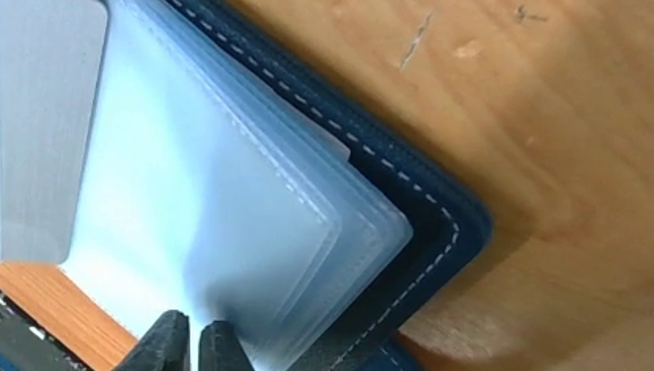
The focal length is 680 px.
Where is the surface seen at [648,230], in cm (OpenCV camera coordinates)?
(3.8, 0.6, 8.8)

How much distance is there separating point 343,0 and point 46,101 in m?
0.060

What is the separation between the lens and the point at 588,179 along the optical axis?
0.088 meters

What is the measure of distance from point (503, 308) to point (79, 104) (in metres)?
0.081

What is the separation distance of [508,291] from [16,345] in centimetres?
22.6

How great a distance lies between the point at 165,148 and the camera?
4.70 inches

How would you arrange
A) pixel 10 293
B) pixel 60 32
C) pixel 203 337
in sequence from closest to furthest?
pixel 60 32
pixel 203 337
pixel 10 293

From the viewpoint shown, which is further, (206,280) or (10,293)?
(10,293)

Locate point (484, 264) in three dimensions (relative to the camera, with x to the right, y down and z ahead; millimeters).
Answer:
(23, 12, 104)

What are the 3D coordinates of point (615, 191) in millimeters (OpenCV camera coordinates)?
(34, 1, 87)

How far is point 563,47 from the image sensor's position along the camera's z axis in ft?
0.265

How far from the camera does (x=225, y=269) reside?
13.0 centimetres

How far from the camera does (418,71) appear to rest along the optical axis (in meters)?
0.092

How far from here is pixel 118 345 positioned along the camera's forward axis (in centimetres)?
20.0

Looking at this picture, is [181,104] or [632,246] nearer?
[632,246]

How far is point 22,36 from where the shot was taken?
4.25 inches

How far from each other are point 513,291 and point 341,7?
0.158 feet

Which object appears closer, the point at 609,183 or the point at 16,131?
the point at 609,183

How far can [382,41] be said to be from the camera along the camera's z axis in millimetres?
92

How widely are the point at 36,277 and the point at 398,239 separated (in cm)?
14.8

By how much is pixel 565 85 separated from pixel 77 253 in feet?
0.399

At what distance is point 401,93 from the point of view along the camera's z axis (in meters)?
0.095

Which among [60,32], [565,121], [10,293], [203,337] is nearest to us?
[565,121]
